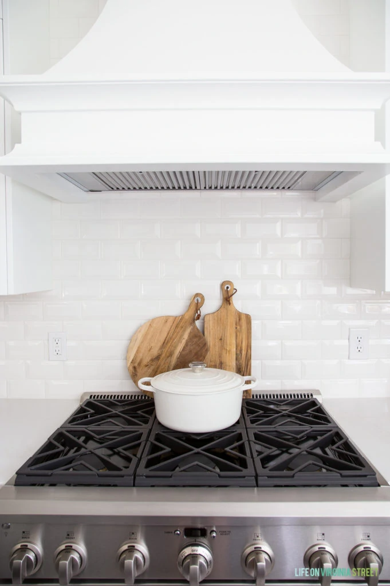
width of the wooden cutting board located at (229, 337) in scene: 16 cm.
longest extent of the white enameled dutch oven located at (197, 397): 32 cm.
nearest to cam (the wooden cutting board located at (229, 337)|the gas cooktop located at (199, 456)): The gas cooktop.
